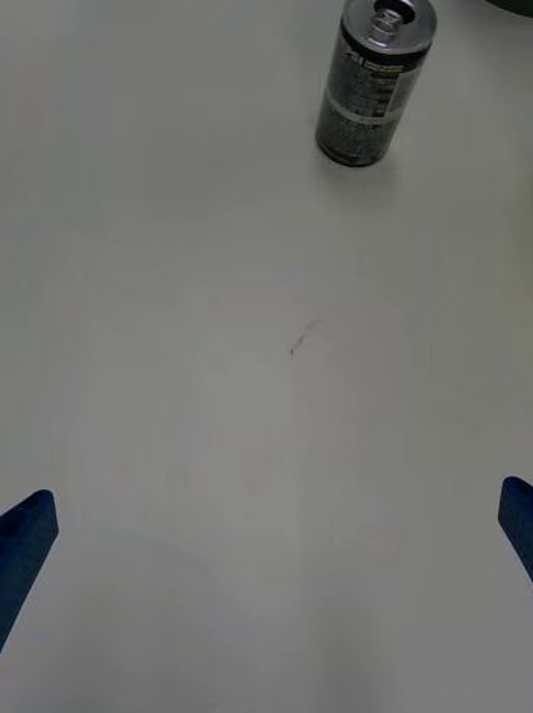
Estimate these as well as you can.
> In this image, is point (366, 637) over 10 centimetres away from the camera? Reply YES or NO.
YES
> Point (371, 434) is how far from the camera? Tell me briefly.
Roughly 33.9 centimetres from the viewpoint.
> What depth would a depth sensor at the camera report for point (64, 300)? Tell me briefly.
33.4 centimetres from the camera.
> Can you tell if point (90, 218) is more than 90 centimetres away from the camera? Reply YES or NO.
NO
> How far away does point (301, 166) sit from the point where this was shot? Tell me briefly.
About 39.0 centimetres from the camera.
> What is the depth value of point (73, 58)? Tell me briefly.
Depth: 38.7 centimetres.
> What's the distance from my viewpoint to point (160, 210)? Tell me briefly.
36.2 centimetres from the camera.
